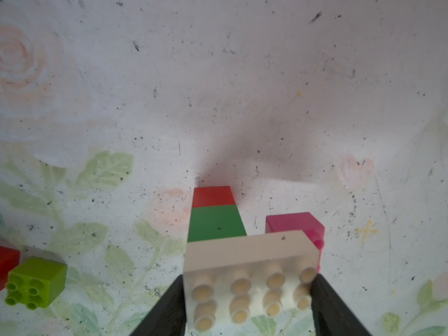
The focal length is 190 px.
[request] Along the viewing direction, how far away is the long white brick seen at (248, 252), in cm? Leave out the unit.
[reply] 8.8
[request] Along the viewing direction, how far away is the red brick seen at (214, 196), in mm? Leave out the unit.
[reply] 155
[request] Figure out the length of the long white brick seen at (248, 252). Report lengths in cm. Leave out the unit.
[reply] 5.9
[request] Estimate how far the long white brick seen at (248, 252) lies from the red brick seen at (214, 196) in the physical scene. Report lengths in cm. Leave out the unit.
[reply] 7.5
